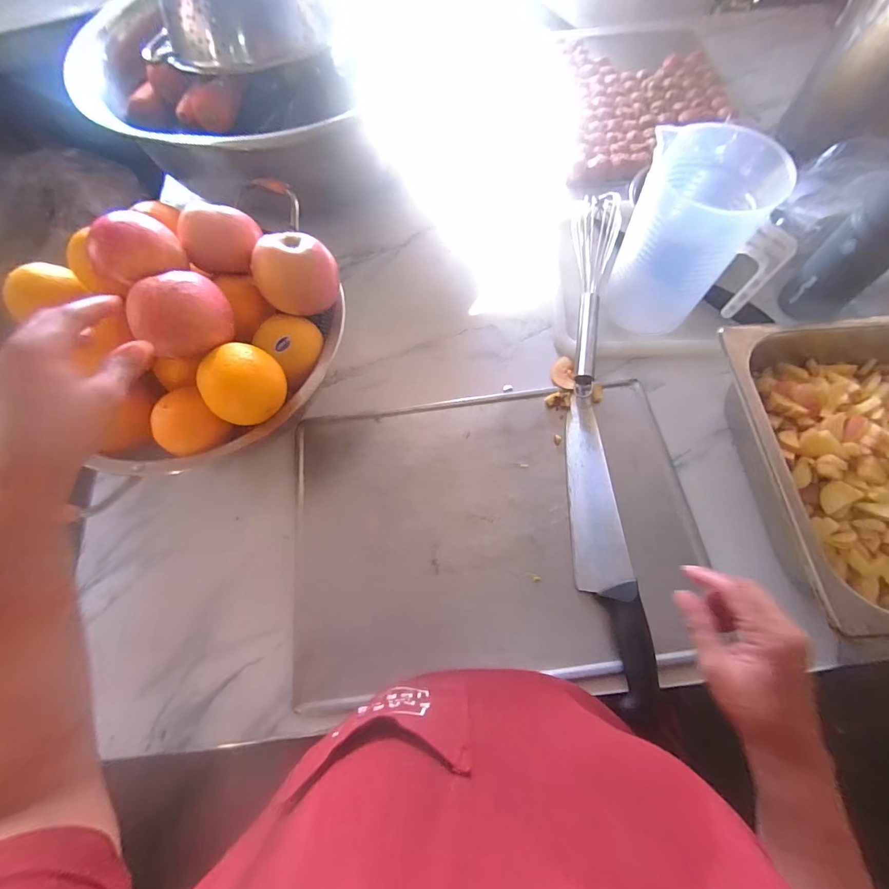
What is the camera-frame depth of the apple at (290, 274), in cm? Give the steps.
Edge pixels: (251, 273), (339, 273)
Physical span parallel to the image plane ≈ 9.5 cm
Span in the image = 339 - 251 = 88 px
Focal length ≈ 410 px
Depth = focal length * physical span / span in the image = 410 * 9.5 / 88 = 44.3 cm
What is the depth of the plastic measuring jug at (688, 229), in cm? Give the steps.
Edge pixels: (733, 123), (665, 335)
Physical span parallel to the image plane ≈ 26.9 cm
Span in the image = sqrt((733 - 665)^2 + (335 - 123)^2) = 223 px
Depth = focal length * physical span / span in the image = 410 * 26.9 / 223 = 49.5 cm
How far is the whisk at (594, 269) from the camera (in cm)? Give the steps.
Edge pixels: (589, 198), (588, 394)
Physical span parallel to the image plane ≈ 27.0 cm
Span in the image = sqrt((589 - 588)^2 + (394 - 198)^2) = 196 px
Depth = focal length * physical span / span in the image = 410 * 27.0 / 196 = 56.5 cm
